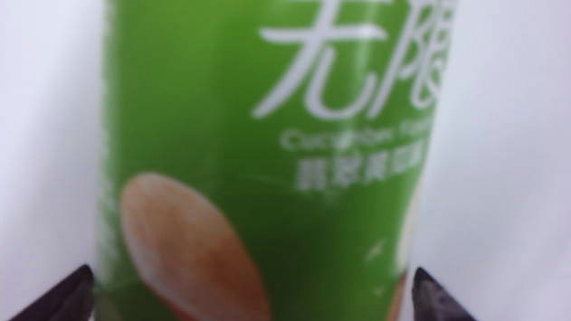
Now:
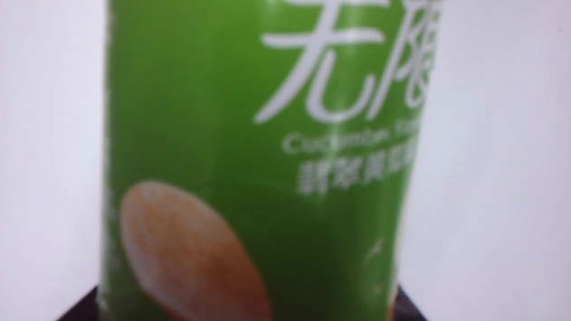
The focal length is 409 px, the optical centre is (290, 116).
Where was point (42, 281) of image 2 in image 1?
out of view
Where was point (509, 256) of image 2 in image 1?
out of view
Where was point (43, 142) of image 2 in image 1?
out of view
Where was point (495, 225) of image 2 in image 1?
out of view
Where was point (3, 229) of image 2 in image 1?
out of view
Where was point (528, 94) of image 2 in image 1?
out of view
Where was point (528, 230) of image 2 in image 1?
out of view
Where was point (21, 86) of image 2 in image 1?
out of view
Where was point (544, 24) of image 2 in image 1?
out of view
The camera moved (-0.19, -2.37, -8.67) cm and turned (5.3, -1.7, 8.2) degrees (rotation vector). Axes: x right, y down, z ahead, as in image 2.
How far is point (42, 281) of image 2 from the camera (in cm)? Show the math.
In image 1: out of view, so can't triangulate
Estimated depth: about 21.7 cm
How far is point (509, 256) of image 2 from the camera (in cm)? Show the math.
In image 1: out of view, so can't triangulate
Estimated depth: about 20.7 cm
